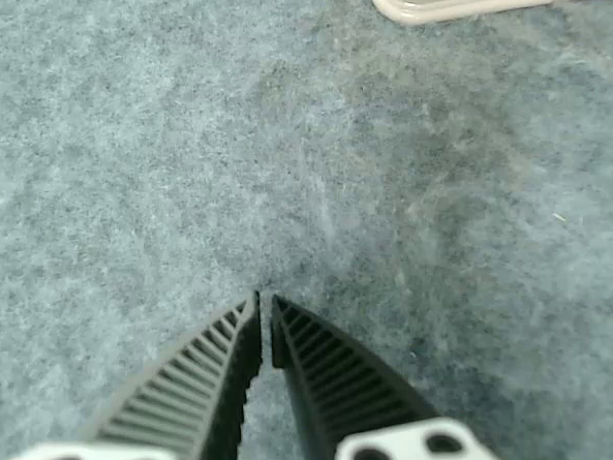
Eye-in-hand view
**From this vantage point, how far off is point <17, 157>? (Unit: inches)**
Point <17, 157> sits about 7.1 inches away.

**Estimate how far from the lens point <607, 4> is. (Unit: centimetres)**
15.9 centimetres from the camera.

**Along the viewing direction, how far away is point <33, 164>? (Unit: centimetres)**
About 17.8 centimetres from the camera.

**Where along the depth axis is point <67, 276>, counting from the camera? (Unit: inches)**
6.5 inches, roughly.

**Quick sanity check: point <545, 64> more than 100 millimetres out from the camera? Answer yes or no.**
yes

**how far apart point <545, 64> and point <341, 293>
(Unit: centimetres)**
Estimated: 10.4 centimetres.

